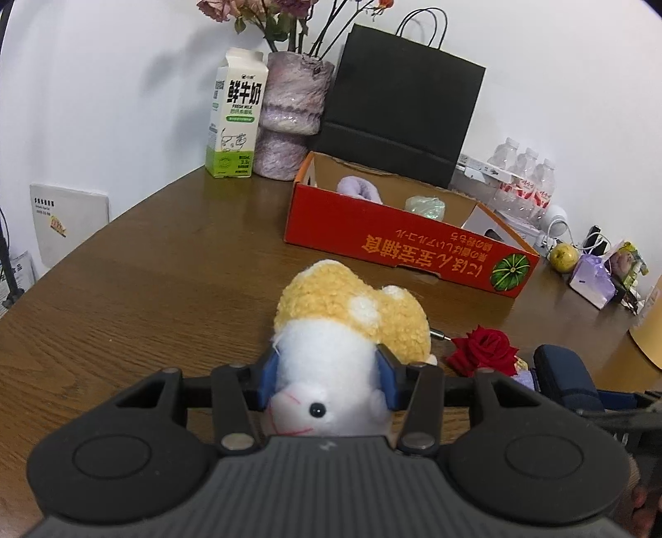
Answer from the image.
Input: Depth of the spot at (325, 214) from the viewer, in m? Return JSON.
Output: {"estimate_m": 0.318}
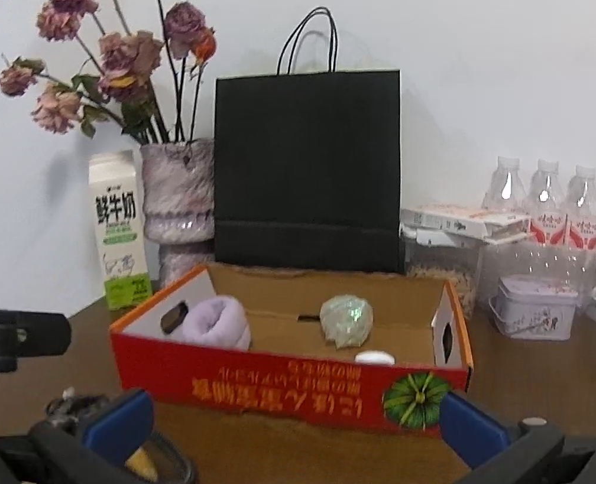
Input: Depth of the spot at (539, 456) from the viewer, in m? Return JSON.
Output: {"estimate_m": 0.067}
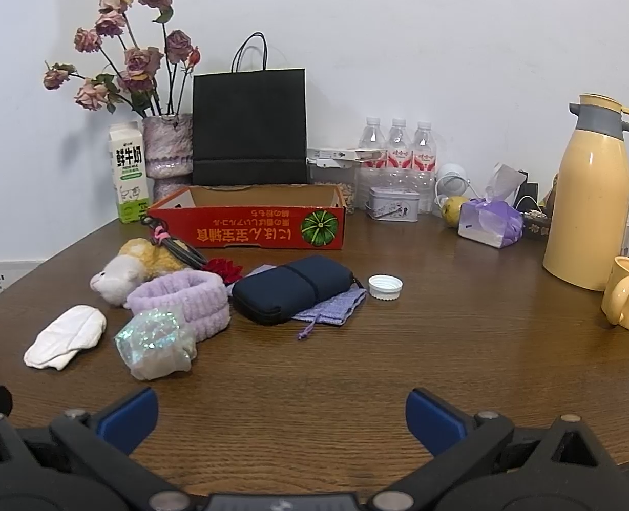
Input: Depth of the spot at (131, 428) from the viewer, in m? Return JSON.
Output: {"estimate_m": 0.097}
